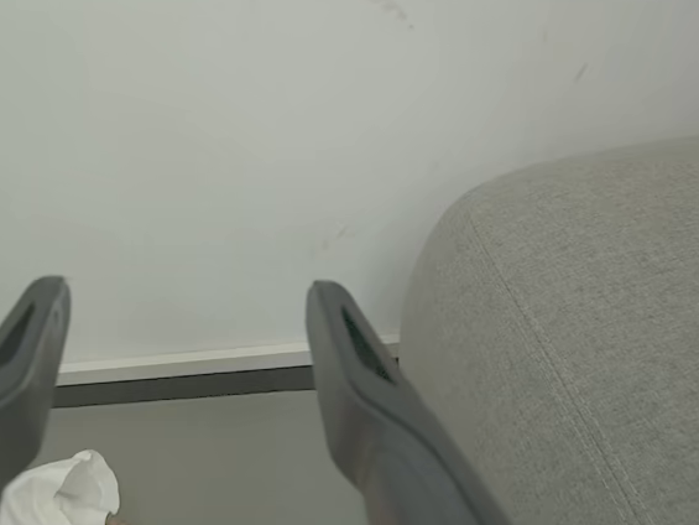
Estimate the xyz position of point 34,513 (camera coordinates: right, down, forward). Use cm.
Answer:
(-23.8, 19.4, 41.8)

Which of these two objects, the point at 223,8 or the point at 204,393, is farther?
the point at 204,393

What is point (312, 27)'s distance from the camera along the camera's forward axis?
51.9 centimetres

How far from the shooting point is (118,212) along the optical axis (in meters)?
0.588

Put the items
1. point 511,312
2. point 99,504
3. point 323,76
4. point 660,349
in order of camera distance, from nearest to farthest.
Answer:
point 660,349 → point 511,312 → point 99,504 → point 323,76

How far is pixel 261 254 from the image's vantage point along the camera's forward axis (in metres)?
0.640

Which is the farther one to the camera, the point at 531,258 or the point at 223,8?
the point at 223,8

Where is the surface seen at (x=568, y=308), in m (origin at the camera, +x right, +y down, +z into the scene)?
(0.109, 0.024, 0.346)

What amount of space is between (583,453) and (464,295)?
0.448 ft

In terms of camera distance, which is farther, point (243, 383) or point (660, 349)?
point (243, 383)

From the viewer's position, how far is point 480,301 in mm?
392

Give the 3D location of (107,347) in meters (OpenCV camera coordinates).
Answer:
(-0.292, 0.103, 0.685)

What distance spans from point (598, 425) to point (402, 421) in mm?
240

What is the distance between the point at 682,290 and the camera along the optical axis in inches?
12.96

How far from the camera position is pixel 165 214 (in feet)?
1.960

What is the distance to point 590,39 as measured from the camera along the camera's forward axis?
56.4cm

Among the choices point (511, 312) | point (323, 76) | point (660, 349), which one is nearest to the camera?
point (660, 349)

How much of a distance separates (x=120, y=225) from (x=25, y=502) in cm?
28.8

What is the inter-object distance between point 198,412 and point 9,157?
1.239ft

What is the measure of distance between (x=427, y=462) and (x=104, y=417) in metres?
0.735

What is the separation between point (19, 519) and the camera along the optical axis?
1.356ft

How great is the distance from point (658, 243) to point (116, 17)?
428mm

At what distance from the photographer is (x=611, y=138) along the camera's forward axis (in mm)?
620
